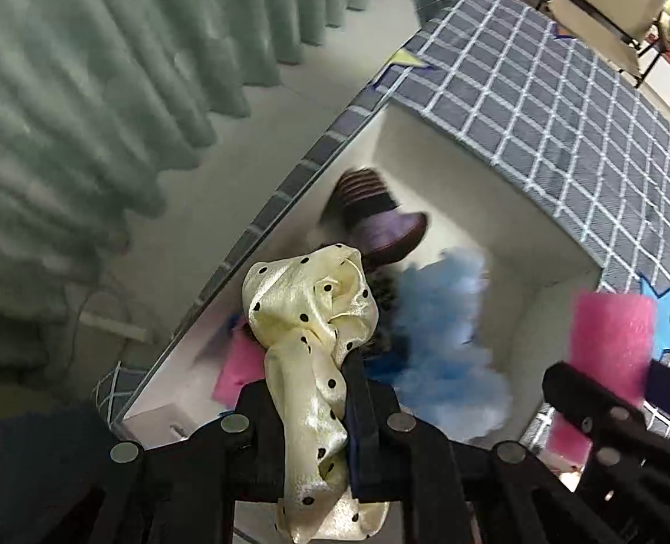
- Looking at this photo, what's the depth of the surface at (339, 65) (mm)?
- 1009mm
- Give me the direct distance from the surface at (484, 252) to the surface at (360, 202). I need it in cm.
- 13.1cm
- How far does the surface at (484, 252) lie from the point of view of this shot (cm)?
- 31.0cm
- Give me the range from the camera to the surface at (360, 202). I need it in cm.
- 26.1cm
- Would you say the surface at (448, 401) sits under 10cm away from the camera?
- no
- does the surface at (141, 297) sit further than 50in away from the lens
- no
